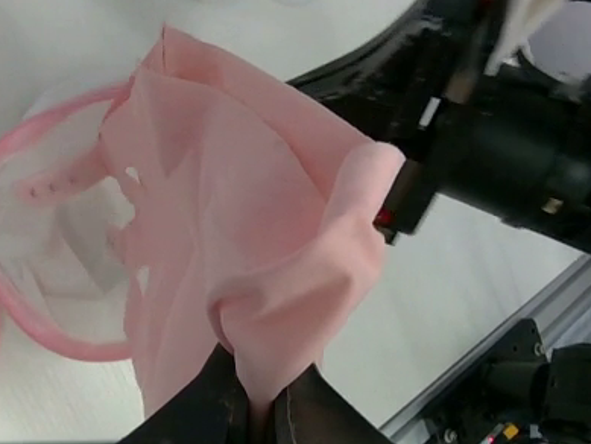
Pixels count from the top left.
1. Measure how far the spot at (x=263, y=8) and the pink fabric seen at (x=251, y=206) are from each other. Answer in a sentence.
A straight line from the spot at (x=263, y=8) to the pink fabric seen at (x=251, y=206) would be 16.5 inches long.
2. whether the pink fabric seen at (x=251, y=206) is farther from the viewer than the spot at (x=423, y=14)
no
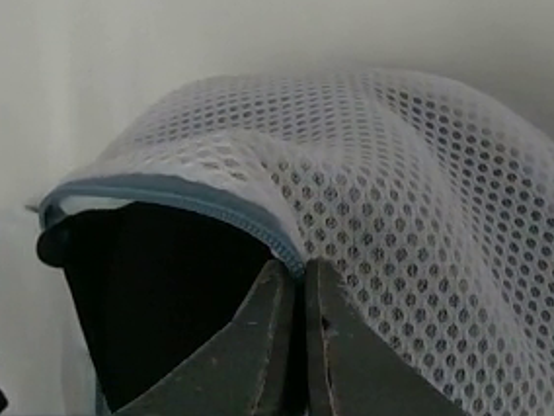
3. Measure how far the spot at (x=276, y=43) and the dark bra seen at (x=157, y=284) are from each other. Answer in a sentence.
A straight line from the spot at (x=276, y=43) to the dark bra seen at (x=157, y=284) would be 4.5 inches long.
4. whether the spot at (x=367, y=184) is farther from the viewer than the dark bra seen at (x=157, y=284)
no
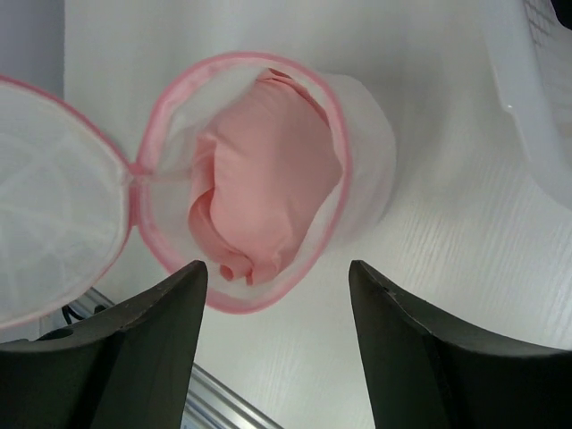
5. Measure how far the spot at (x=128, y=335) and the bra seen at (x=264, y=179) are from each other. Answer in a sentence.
A straight line from the spot at (x=128, y=335) to the bra seen at (x=264, y=179) would be 7.5 inches long.
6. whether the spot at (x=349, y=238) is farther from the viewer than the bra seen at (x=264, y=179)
yes
